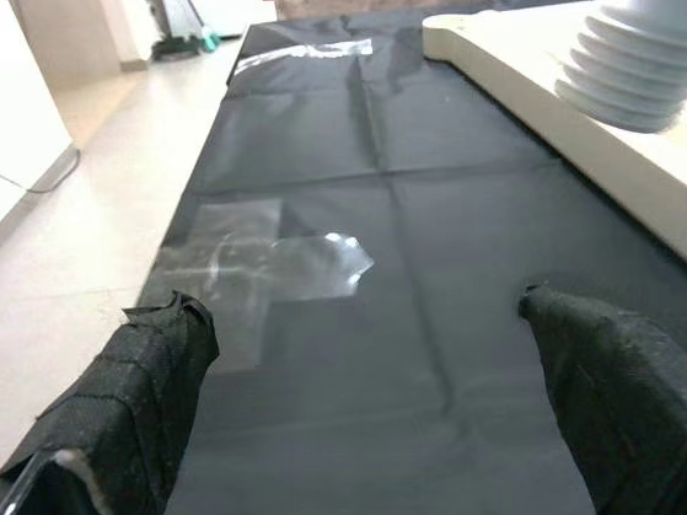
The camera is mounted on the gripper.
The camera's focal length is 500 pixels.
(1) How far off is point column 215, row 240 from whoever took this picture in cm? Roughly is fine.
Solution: 31
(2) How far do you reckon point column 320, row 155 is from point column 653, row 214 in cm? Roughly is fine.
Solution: 24
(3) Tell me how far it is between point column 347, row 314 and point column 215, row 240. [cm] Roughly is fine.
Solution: 11
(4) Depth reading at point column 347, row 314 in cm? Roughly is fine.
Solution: 25
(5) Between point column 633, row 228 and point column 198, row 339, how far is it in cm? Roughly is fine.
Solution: 28
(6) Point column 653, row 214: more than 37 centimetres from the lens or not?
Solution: No
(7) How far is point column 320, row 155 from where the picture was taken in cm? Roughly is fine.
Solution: 41
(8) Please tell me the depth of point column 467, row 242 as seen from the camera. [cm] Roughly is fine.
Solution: 30
